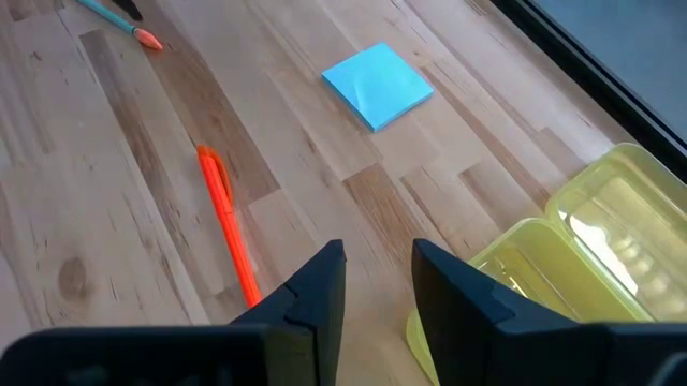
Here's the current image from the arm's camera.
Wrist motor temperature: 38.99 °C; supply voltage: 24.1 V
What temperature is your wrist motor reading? My wrist motor is reading 38.99 °C.
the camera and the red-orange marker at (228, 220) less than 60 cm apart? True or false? True
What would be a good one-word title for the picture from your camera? Tabletop
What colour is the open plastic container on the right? Translucent yellow
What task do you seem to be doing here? I seem to be getting ready to pick up something from the table, perhaps to put it in the container.
